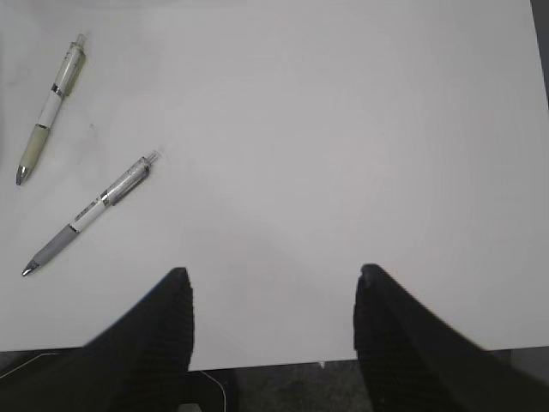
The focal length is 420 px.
Input: Please say distance from gripper finger tip until the pen seen at x=138, y=172. Use millimetres.
Output: 284
